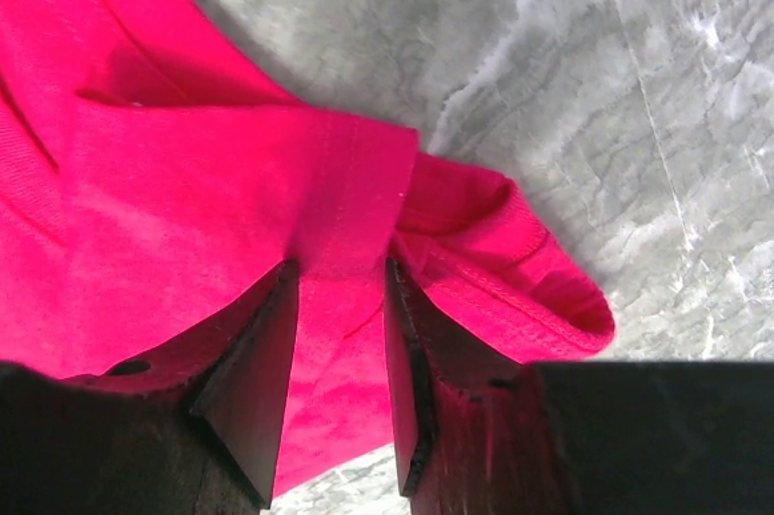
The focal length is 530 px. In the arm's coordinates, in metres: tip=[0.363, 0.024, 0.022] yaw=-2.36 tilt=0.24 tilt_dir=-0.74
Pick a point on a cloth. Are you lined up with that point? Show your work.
Cloth: pixel (121, 173)
Spot straight below the gripper: (339, 274)
Error right in the picture ≈ -0.053 m
Error up in the picture ≈ 0.034 m
Picture right, in the arm's axes = (cos(yaw), sin(yaw)) = (cos(-2.36), sin(-2.36)) = (-0.710, -0.704)
Picture up, in the arm's axes = (-sin(yaw), cos(yaw)) = (0.704, -0.710)
Move = error right * picture right + error up * picture up = -0.053 * (-0.710, -0.704) + 0.034 * (0.704, -0.710) = (0.062, 0.013) m
Goal = tip + move = (0.363, 0.024) + (0.062, 0.013) = (0.425, 0.037) m
Distance to move = sqrt(0.062^2 + 0.013^2) = 0.063 m
Lined up (within 0.02 m)? 0.063 >= 0.02, so no
